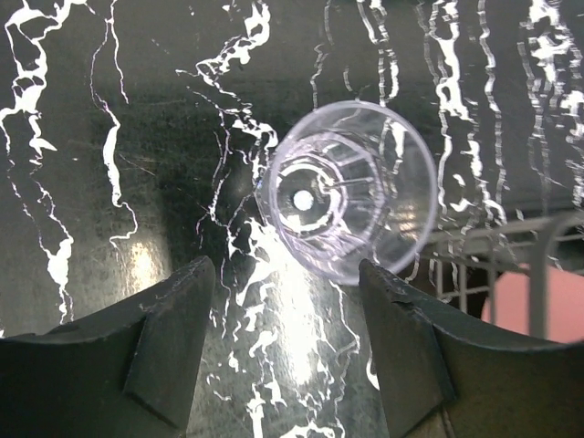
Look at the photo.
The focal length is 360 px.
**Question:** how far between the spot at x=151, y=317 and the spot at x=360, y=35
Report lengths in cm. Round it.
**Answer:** 25

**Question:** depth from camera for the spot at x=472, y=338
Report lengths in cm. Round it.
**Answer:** 7

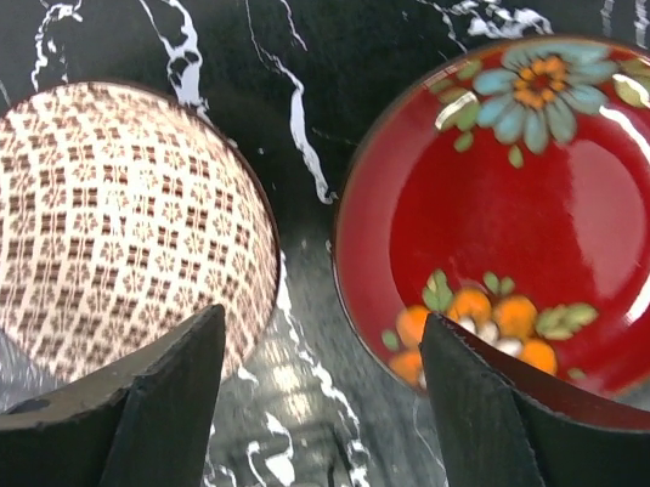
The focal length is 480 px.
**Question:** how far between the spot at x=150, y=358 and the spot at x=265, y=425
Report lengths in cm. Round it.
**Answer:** 16

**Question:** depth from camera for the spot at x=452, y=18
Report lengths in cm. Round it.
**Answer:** 19

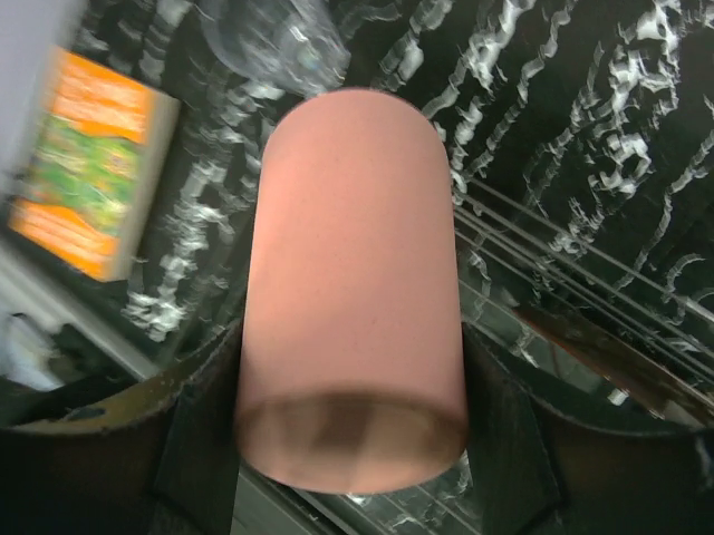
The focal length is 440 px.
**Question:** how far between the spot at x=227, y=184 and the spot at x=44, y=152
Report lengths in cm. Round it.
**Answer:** 21

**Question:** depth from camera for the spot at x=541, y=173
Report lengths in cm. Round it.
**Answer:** 34

